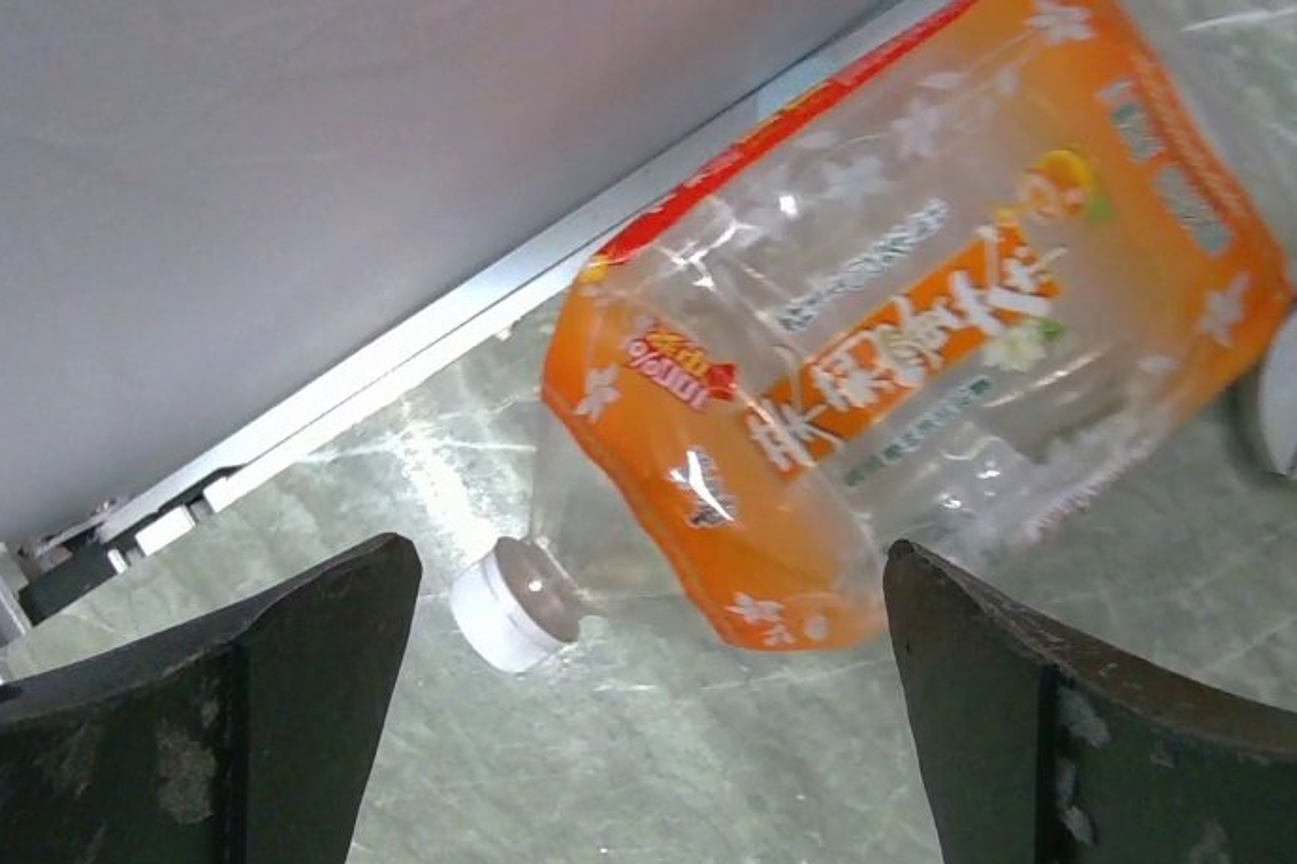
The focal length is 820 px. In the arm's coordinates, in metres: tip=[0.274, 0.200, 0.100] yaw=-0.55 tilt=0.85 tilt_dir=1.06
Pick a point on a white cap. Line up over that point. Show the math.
White cap: at (503, 631)
Going straight down, the gripper lands at: (656, 538)
Offset right in the picture ≈ -0.037 m
Offset up in the picture ≈ -0.025 m
Picture right, in the arm's axes = (cos(yaw), sin(yaw)) = (cos(-0.55), sin(-0.55)) = (0.853, -0.523)
Picture up, in the arm's axes = (-sin(yaw), cos(yaw)) = (0.523, 0.853)
Move = offset right · picture right + offset up · picture up = -0.037 · (0.853, -0.523) + (-0.025) · (0.523, 0.853) = (-0.045, -0.002) m
Target = tip + move = (0.274, 0.200) + (-0.045, -0.002) = (0.229, 0.198) m
Distance to move = √((-0.045)² + (-0.002)²) = 0.045 m
Lined up before the move (within 0.02 m)? 0.045 ≥ 0.02, so no
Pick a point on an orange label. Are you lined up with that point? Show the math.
Orange label: at (740, 432)
Going straight down, the gripper lands at: (656, 538)
Offset right in the picture ≈ 0.017 m
Offset up in the picture ≈ 0.022 m
Picture right, in the arm's axes = (cos(yaw), sin(yaw)) = (cos(-0.55), sin(-0.55)) = (0.853, -0.523)
Picture up, in the arm's axes = (-sin(yaw), cos(yaw)) = (0.523, 0.853)
Move = offset right · picture right + offset up · picture up = 0.017 · (0.853, -0.523) + 0.022 · (0.523, 0.853) = (0.026, 0.010) m
Target = tip + move = (0.274, 0.200) + (0.026, 0.010) = (0.300, 0.210) m
Distance to move = √(0.026² + 0.010²) = 0.028 m
Lined up (within 0.02 m)? 0.028 ≥ 0.02, so no
